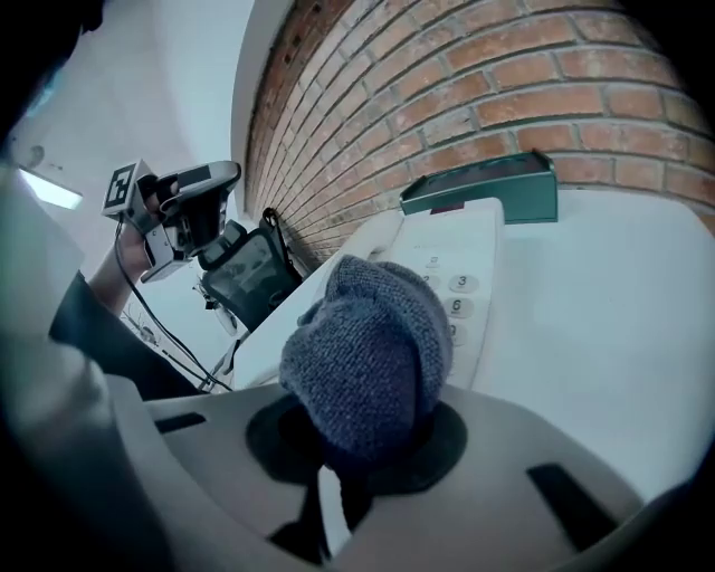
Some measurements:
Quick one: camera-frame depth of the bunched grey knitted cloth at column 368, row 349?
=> Approximately 6.0 cm
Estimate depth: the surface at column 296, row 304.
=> Approximately 36.9 cm
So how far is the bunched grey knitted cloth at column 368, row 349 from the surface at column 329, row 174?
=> Approximately 69.3 cm
